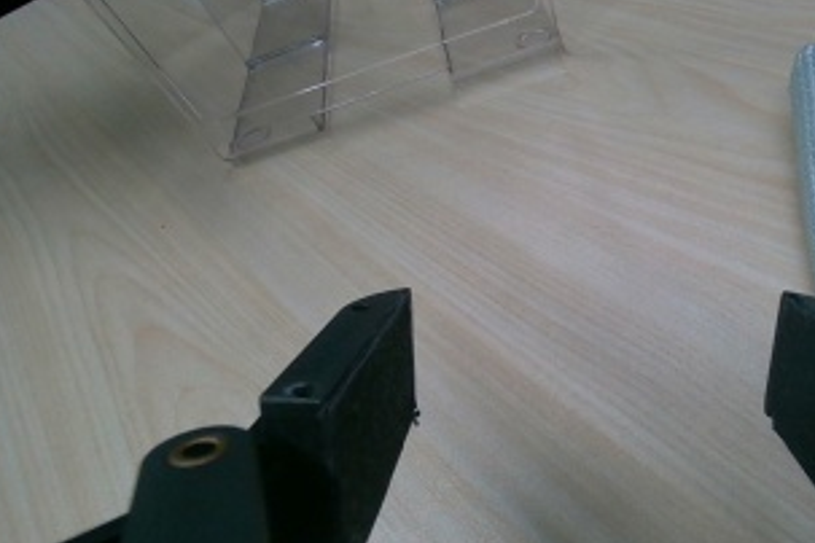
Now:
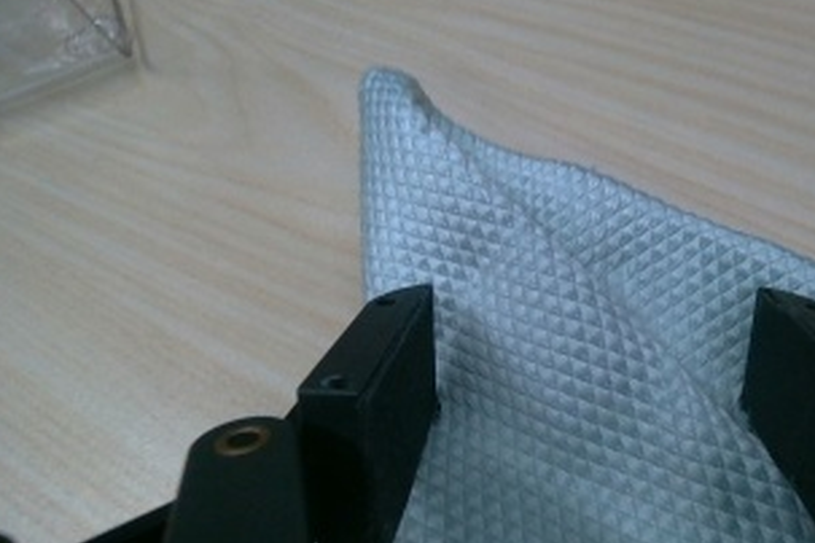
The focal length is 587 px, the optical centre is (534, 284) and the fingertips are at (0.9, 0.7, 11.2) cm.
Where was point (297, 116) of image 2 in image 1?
[702, 96]
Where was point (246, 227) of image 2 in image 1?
[675, 164]
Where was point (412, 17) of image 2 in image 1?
[788, 32]
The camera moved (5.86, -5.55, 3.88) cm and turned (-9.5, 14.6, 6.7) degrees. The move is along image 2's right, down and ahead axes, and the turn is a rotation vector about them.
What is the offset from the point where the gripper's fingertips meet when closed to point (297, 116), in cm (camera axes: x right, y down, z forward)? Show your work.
Same point in image 1: (702, 96)
Lens distortion: small
Without the rotation = (702, 96) rotated by (9.5, -14.6, -6.7) degrees = (525, -20)
Parallax in x = 525 - 297 = 228 px
Pixels from centre = 525 - 534 = -9 px
Depth = (focal length * move right - pixels from centre * move ahead) / parallax = (587 * 5.86 - (-9) * 3.88) / 228 = (3439.82 - (-34.92)) / 228 = 3474.74 / 228 = 15.2 cm
Right of the camera = (x - centre x) * depth / focal length = (297 - 534) * 15.2 / 587 = -6.1 cm
Down from the camera = (y - centre y) * depth / focal length = (116 - 284) * 15.2 / 587 = -4.4 cm
From the fingertips = (right, down, depth) - fingertips = (-6.1, -4.4, 15.2) - (0.9, 0.7, 11.2) = (-7.0, -5.1, 4.0) cm
Between the fingers? no
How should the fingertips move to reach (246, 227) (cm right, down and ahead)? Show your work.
Same point in image 1: (675, 164)
Lens distortion: small
Without the rotation = (675, 164) rotated by (9.5, -14.6, -6.7) degrees = (505, 55)
Parallax in x = 505 - 246 = 259 px
Pixels from centre = 505 - 534 = -29 px
Depth = (focal length * move right - pixels from centre * move ahead) / parallax = (587 * 5.86 - (-29) * 3.88) / 259 = (3439.82 - (-112.52)) / 259 = 3552.34 / 259 = 13.7 cm
Right of the camera = (x - centre x) * depth / focal length = (246 - 534) * 13.7 / 587 = -6.7 cm
Down from the camera = (y - centre y) * depth / focal length = (227 - 284) * 13.7 / 587 = -1.3 cm
From the fingertips = (right, down, depth) - fingertips = (-6.7, -1.3, 13.7) - (0.9, 0.7, 11.2) = (-7.6, -2.0, 2.5) cm
Between the fingers? no
